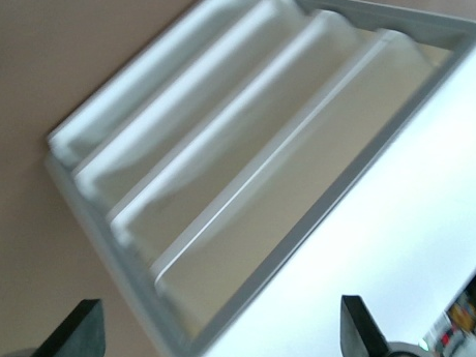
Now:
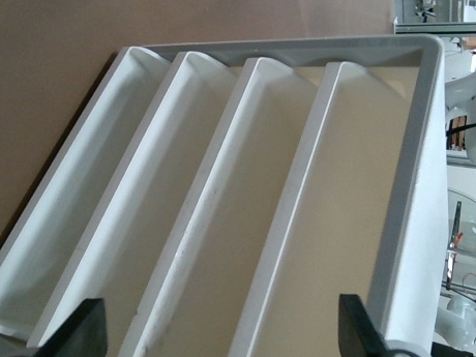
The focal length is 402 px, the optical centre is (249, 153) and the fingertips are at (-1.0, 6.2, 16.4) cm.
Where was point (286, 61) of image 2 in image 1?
[350, 19]
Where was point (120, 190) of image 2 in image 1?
[176, 86]
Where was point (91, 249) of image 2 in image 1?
[136, 124]
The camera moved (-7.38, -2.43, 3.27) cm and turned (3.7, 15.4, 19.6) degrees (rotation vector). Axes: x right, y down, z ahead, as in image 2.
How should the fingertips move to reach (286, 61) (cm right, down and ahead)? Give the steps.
Same point in image 1: (350, 19)
Lens distortion: small
Corrected for the turn = (350, 19) rotated by (-3.7, -15.4, -19.6) degrees = (197, 42)
Parallax in x = 197 - 286 = -89 px
Pixels from centre = 197 - 249 = -52 px
Depth = (focal length * move right - pixels from centre * move ahead) / parallax = (402 * (-7.38) - (-52) * 3.27) / (-89) = (-2966.76 - (-170.04)) / (-89) = -2796.72 / (-89) = 31.4 cm
Right of the camera = (x - centre x) * depth / focal length = (286 - 249) * 31.4 / 402 = 2.9 cm
Down from the camera = (y - centre y) * depth / focal length = (61 - 153) * 31.4 / 402 = -7.2 cm
From the fingertips = (right, down, depth) - fingertips = (2.9, -7.2, 31.4) - (-1.0, 6.2, 16.4) = (3.9, -13.4, 15.0) cm
If I closed now, would that point be between the fingertips? no
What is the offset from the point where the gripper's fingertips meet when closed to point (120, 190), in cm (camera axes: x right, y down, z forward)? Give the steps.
Same point in image 1: (176, 86)
Lens distortion: small
Corrected for the turn = (176, 86) rotated by (-3.7, -15.4, -19.6) degrees = (42, 157)
Parallax in x = 42 - 120 = -78 px
Pixels from centre = 42 - 249 = -207 px
Depth = (focal length * move right - pixels from centre * move ahead) / parallax = (402 * (-7.38) - (-207) * 3.27) / (-78) = (-2966.76 - (-676.89)) / (-78) = -2289.87 / (-78) = 29.4 cm
Right of the camera = (x - centre x) * depth / focal length = (120 - 249) * 29.4 / 402 = -9.4 cm
Down from the camera = (y - centre y) * depth / focal length = (190 - 153) * 29.4 / 402 = 2.7 cm
From the fingertips = (right, down, depth) - fingertips = (-9.4, 2.7, 29.4) - (-1.0, 6.2, 16.4) = (-8.4, -3.5, 13.0) cm
If I closed now, would that point be between the fingertips? no
